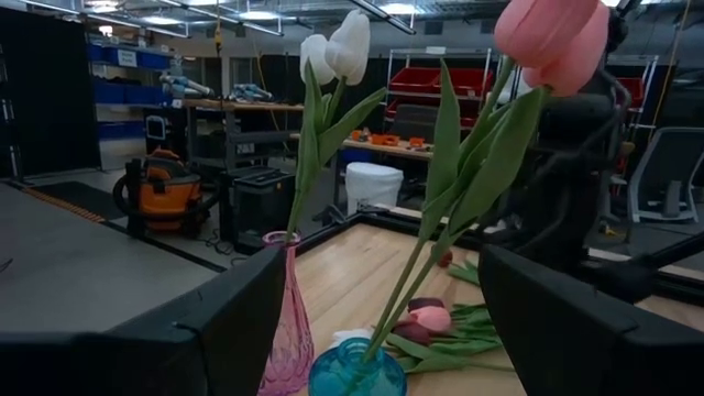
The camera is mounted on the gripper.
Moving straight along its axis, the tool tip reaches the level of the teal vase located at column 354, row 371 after 0.10 m.
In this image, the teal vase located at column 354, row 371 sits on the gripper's left.
